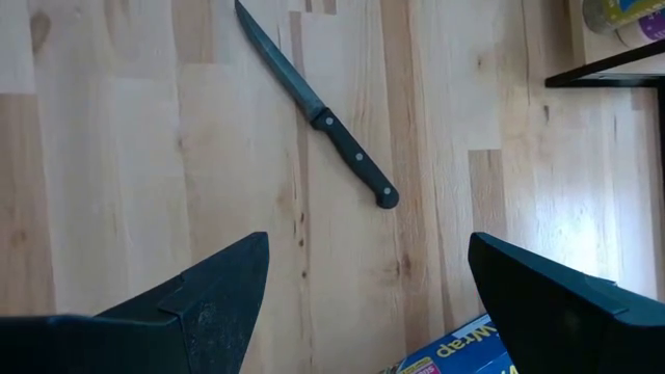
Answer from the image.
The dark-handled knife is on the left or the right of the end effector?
left
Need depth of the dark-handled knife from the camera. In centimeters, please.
28.0
